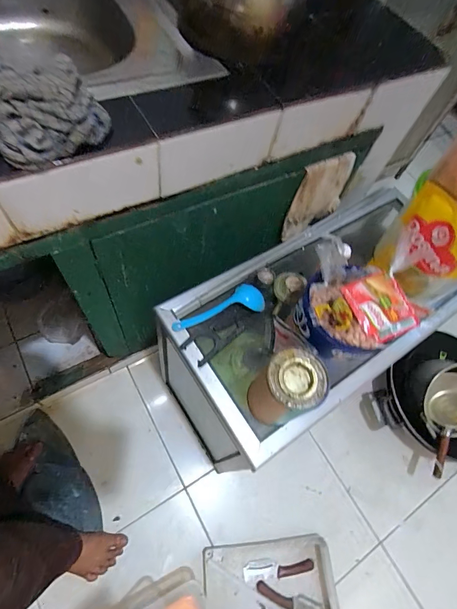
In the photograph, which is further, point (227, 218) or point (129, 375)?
point (129, 375)

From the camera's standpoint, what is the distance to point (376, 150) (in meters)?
0.767

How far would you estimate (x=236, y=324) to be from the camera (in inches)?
24.66

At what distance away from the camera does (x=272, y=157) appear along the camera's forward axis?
0.578 metres

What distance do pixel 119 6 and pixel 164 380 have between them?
3.026ft

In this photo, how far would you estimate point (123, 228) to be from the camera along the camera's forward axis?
1.747ft

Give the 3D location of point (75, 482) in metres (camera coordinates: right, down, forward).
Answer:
(-0.429, 0.499, 0.938)

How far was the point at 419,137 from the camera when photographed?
154.7 cm

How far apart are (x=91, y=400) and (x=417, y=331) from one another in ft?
3.021

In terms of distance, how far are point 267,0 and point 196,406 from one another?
93.3cm

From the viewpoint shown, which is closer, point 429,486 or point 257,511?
point 257,511

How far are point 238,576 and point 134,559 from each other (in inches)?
10.95

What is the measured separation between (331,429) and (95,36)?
1200 mm

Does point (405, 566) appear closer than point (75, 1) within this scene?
No

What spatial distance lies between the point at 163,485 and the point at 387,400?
70.9cm

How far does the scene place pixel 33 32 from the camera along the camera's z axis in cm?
67.1

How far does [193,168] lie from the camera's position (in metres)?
0.507

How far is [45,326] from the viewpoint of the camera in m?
1.003

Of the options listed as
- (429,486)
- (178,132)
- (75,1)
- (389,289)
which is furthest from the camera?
(429,486)

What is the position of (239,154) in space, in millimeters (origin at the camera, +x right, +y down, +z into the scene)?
(18, -237, 528)

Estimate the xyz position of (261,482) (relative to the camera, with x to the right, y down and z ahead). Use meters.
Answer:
(0.099, 0.533, 1.001)

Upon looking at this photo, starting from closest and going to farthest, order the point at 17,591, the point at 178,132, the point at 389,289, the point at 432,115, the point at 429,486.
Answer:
the point at 178,132 → the point at 389,289 → the point at 17,591 → the point at 429,486 → the point at 432,115

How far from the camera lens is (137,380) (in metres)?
1.095
